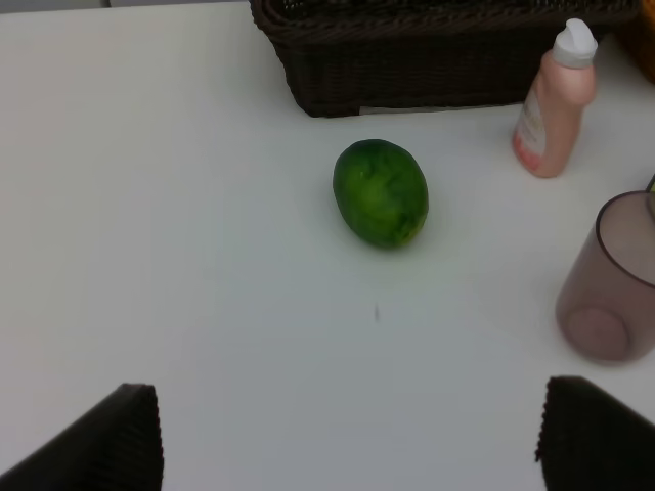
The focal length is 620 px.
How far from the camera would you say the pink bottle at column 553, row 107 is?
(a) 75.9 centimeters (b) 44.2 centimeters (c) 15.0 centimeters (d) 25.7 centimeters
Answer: (b) 44.2 centimeters
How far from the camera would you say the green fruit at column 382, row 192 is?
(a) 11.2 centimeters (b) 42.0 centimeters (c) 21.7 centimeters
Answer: (b) 42.0 centimeters
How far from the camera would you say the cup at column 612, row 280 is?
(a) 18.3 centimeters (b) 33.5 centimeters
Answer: (b) 33.5 centimeters
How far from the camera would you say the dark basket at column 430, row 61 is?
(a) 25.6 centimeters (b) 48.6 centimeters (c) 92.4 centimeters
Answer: (b) 48.6 centimeters
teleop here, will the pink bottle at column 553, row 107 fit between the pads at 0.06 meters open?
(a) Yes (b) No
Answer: (a) Yes
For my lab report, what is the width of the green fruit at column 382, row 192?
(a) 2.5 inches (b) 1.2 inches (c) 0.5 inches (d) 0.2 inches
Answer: (a) 2.5 inches
